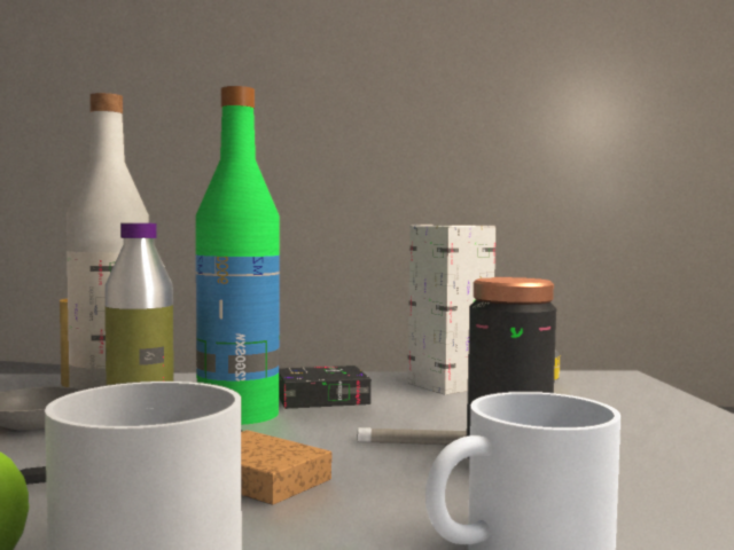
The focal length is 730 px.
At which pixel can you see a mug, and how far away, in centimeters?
[145, 468], 31.8 centimeters

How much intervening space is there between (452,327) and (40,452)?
407 mm

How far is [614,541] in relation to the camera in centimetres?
38.8

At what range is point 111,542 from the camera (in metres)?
0.319

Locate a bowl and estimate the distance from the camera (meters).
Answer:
(29,402), 0.677 meters

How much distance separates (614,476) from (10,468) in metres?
0.310

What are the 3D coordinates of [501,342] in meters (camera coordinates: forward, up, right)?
(0.520, -0.048, 0.096)

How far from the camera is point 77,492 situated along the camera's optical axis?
0.321m

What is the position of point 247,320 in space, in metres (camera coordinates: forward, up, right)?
(0.647, -0.040, -0.106)

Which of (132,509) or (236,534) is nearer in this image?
(132,509)

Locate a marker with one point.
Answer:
[408,435]

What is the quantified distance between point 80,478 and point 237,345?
1.077 feet

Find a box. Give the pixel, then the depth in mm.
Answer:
(280, 468), 478 mm

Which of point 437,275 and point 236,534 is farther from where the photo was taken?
point 437,275

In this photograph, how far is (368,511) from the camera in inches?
18.19

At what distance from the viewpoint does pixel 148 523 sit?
0.320m

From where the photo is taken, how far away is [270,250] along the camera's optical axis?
658mm

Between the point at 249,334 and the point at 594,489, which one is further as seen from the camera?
the point at 249,334

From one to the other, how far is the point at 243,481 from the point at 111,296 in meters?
0.226

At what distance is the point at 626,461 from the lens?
0.566 m

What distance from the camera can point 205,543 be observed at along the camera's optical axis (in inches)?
13.22
